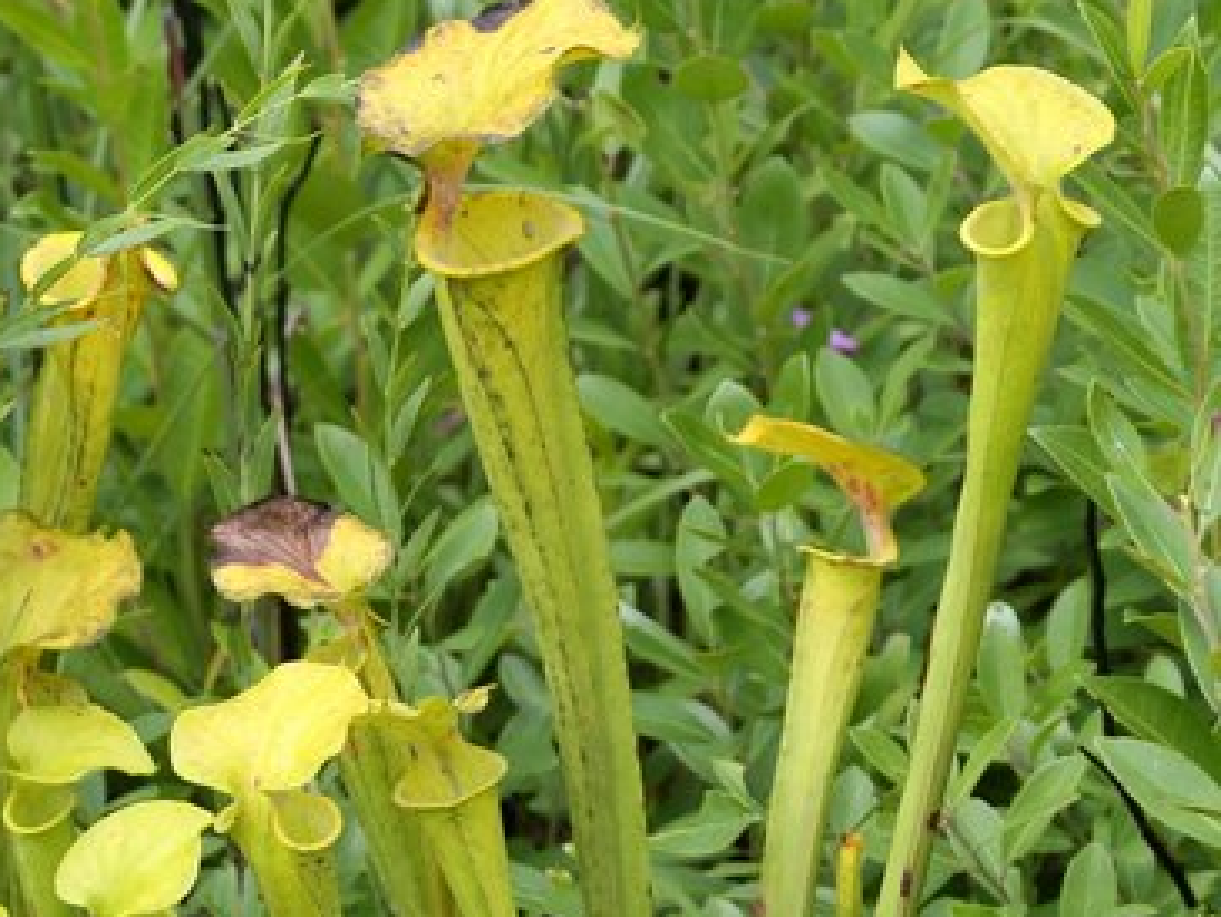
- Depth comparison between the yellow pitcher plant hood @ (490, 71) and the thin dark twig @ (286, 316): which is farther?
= thin dark twig
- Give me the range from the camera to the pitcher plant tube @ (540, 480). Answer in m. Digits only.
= 1.66
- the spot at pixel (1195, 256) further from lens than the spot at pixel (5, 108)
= no
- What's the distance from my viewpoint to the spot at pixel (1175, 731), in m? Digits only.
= 1.76
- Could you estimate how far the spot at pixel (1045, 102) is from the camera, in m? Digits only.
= 1.63
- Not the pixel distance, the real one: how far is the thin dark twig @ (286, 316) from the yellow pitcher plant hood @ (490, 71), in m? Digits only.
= 0.62
